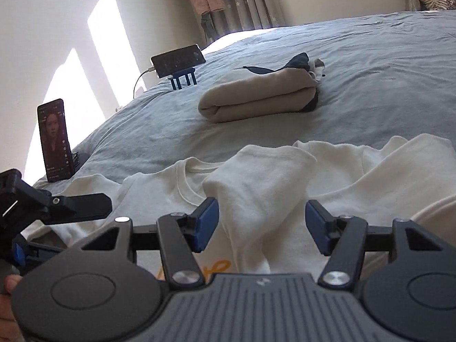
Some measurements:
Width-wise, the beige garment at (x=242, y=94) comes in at 6.4 cm.
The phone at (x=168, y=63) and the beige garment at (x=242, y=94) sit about 44.1 cm from each other.
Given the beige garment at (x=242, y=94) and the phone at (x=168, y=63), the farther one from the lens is the phone.
